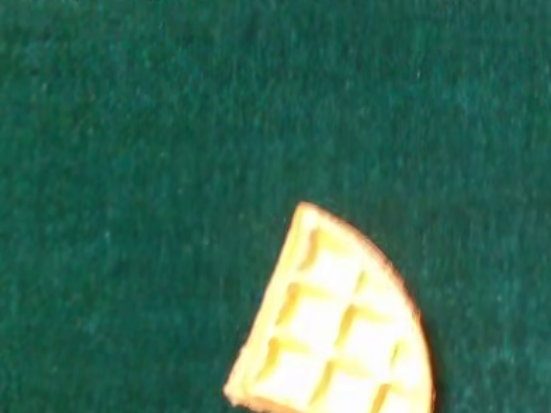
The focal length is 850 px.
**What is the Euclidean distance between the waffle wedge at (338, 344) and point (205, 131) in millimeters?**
approx. 111 mm

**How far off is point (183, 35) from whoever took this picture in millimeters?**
approx. 379 mm

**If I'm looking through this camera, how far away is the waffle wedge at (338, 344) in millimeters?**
approx. 332 mm

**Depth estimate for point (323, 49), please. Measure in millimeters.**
approx. 379 mm

